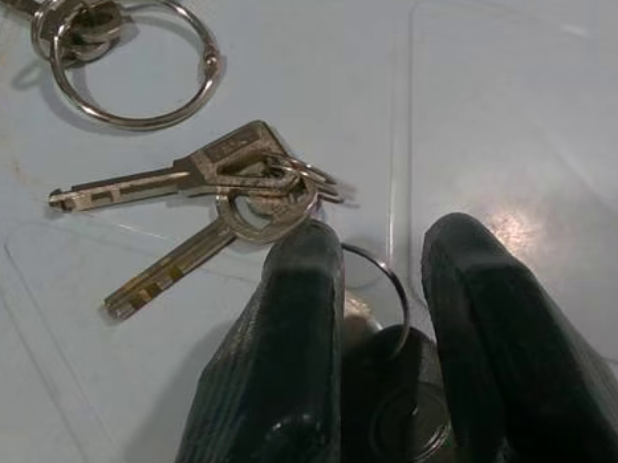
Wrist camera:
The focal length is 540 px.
Out of point (105, 210) and the dark fob @ (391, 419), closest to the camera is the dark fob @ (391, 419).
Along the optical axis, point (47, 35) is offset behind point (279, 336) by 6.9 cm.
Between point (443, 250) and point (600, 24), the one closer to the camera is point (443, 250).
